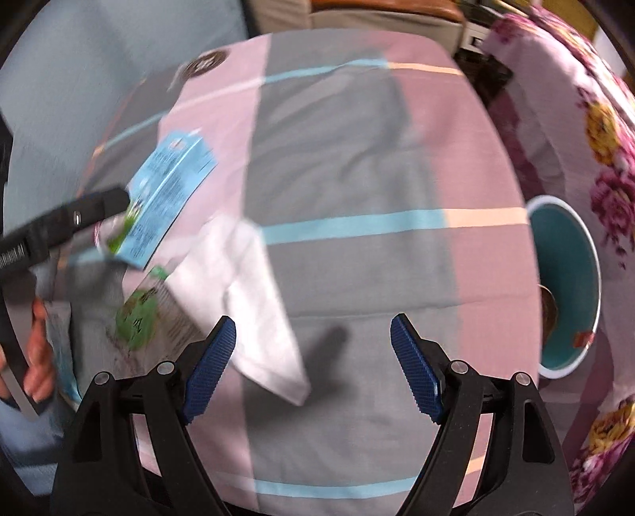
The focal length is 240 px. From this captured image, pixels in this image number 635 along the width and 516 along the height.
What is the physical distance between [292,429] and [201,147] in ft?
0.771

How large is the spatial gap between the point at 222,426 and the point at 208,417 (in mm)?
14

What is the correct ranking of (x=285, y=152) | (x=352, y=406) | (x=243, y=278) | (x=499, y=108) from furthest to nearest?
(x=499, y=108), (x=285, y=152), (x=243, y=278), (x=352, y=406)

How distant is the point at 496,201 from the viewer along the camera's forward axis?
0.535 ft

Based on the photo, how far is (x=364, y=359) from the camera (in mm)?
149

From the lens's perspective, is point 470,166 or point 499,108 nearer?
point 470,166

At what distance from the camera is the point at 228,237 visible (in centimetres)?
18.4

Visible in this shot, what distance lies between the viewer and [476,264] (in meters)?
0.153

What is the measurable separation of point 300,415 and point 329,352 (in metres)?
0.052

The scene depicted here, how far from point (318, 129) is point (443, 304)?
0.586 ft

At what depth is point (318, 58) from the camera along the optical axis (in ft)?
0.771

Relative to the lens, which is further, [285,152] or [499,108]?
[499,108]

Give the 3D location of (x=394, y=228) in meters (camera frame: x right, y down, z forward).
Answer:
(0.058, -0.020, 0.168)

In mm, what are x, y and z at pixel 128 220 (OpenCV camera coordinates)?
(-150, -29, 155)

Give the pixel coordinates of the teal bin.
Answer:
(568, 286)

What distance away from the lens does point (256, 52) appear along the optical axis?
25.9 cm

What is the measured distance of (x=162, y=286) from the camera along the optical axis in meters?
0.157

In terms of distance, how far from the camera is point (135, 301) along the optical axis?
14.7 cm
